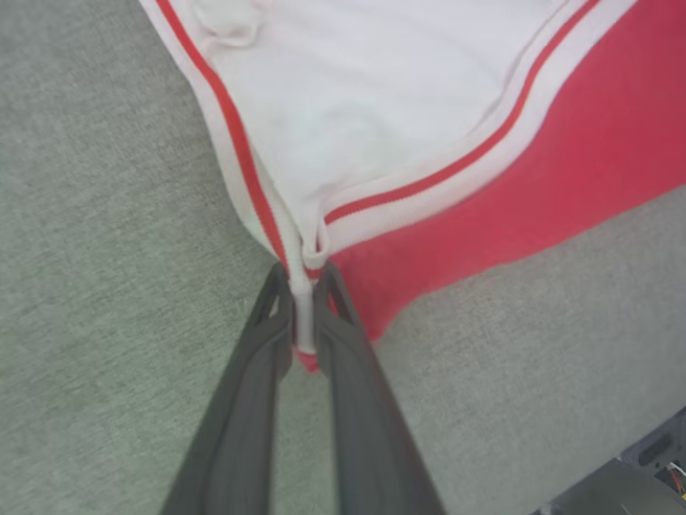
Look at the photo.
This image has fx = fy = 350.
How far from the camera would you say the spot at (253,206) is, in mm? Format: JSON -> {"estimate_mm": 113}
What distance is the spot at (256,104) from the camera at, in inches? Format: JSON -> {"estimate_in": 4.3}
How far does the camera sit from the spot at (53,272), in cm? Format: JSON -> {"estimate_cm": 10.6}
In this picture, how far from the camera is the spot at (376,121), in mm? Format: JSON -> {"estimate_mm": 118}
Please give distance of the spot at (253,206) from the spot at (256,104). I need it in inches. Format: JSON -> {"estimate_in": 1.3}
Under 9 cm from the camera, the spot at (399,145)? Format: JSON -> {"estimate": false}
